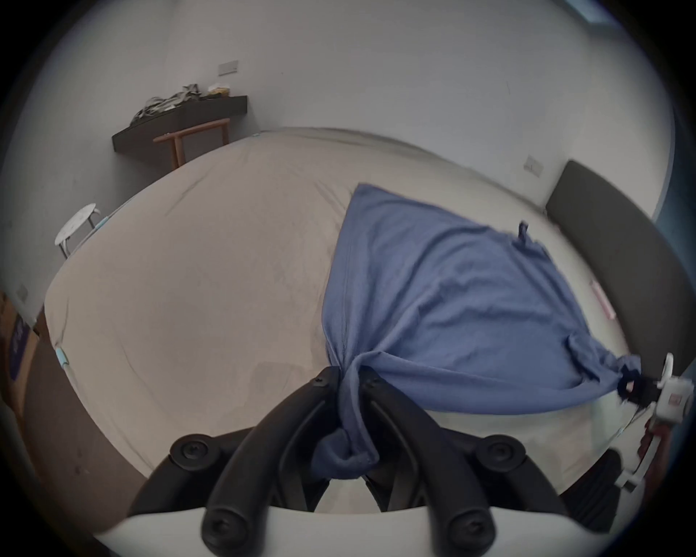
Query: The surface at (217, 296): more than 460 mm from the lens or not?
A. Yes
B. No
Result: B
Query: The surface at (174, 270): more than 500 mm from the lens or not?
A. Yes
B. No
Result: B
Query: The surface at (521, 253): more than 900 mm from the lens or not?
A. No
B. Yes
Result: A
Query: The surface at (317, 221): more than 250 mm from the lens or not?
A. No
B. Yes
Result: B
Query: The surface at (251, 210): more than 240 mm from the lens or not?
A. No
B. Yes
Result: B
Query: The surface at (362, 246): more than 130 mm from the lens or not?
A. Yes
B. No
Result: A
